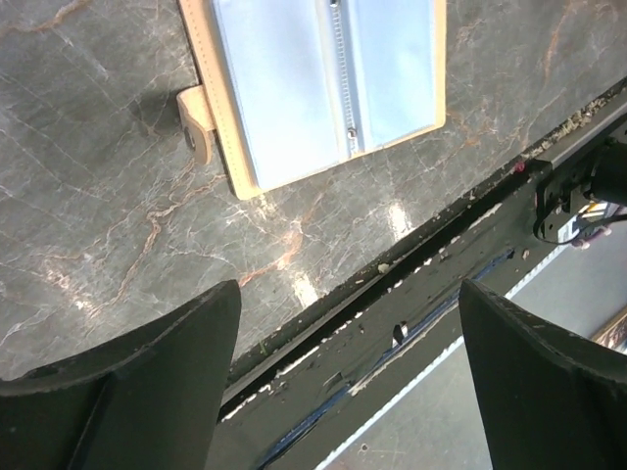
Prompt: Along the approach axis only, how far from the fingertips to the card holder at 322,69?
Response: 13.5cm

